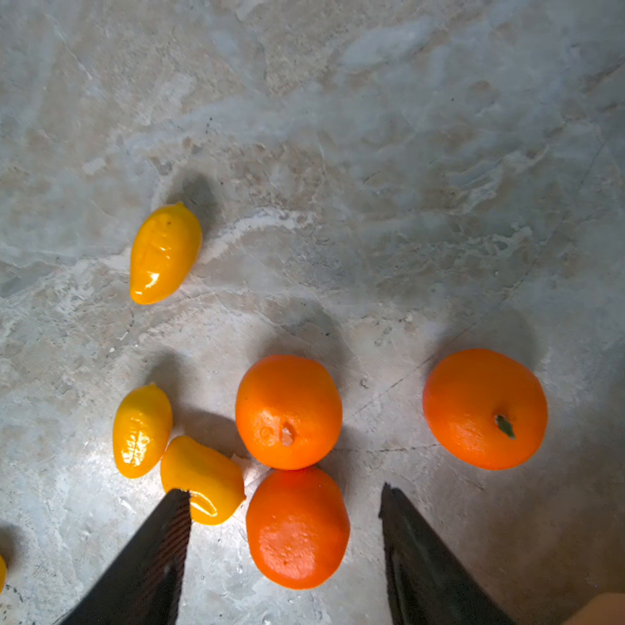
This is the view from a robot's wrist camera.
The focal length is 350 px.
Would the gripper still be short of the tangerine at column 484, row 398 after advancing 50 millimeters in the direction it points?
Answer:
nope
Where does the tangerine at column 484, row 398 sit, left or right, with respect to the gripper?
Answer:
right
